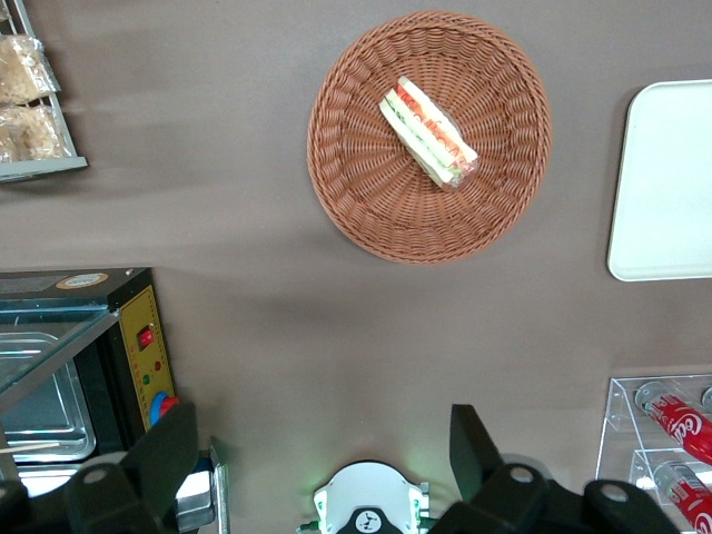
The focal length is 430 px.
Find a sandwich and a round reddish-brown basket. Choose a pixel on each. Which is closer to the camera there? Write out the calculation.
Sandwich: at (428, 131), depth ≈ 46.7 cm
Round reddish-brown basket: at (356, 188), depth ≈ 57.7 cm
Comparison: 46.7 < 57.7
Closer to the camera: sandwich
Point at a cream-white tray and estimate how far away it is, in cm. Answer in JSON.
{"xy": [669, 178], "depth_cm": 58.2}
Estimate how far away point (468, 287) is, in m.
0.635
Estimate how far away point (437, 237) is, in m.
0.579
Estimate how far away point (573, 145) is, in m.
0.570
